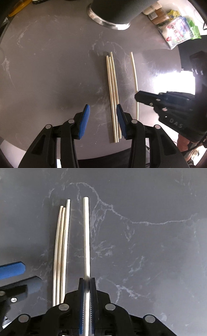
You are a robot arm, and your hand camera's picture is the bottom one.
<question>Depth to point 108,251, please. (in centimeters) Format: JSON</question>
<answer>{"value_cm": 13.4}</answer>
<question>Need to know if point 107,299 is further from the camera than point 154,172. Format: JSON</question>
<answer>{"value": false}</answer>
<question>What is the depth separation between point 178,168 and point 38,300, the farther of the two (centimeters)? Format: JSON</question>
<answer>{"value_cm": 5.3}</answer>
<question>Depth estimate for point 31,176, please. (in centimeters) Format: JSON</question>
<answer>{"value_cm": 15.3}</answer>
<question>What distance separates point 31,176 from point 108,251 (centimeters)? Format: JSON</question>
<answer>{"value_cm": 16.8}</answer>
<question>Can you measure point 154,172 to point 38,300 (centimeters)? Format: JSON</question>
<answer>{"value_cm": 22.7}</answer>
<question>Quick one: depth of point 55,282 (centimeters)? Format: JSON</question>
<answer>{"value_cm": 14.8}</answer>
<question>Roughly how far is point 107,299 from point 55,282 in the actual scene (centimeters)? Format: JSON</question>
<answer>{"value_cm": 8.6}</answer>
